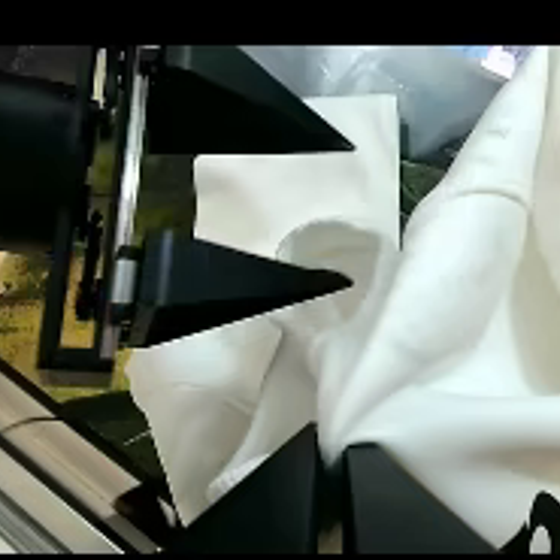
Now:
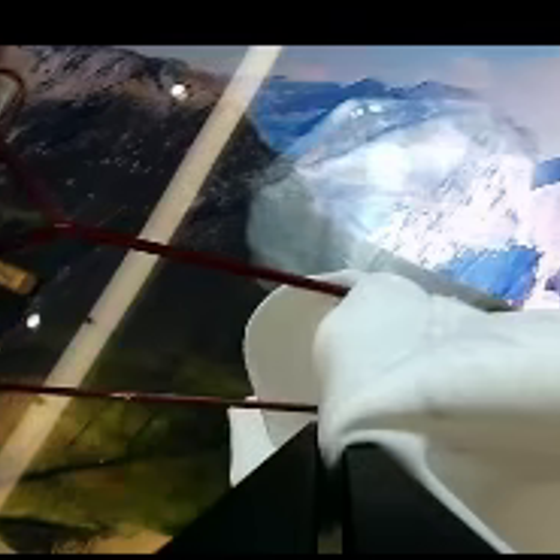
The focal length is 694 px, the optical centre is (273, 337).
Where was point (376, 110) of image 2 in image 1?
out of view
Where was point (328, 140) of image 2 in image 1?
out of view
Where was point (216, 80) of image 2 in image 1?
out of view
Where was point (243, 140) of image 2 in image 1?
out of view
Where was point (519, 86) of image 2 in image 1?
out of view
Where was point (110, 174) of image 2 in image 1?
out of view
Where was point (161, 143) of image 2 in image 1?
out of view
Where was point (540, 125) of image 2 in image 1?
out of view
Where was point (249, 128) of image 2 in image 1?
out of view
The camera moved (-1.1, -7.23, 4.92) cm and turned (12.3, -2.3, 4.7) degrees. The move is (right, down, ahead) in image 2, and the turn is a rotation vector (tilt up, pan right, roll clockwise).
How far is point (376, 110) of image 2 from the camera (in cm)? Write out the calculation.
Same point in image 1: out of view, so can't triangulate
Depth by eye ≈ 65.0 cm
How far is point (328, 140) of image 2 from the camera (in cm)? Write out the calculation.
Same point in image 1: out of view, so can't triangulate
Depth by eye ≈ 65.9 cm
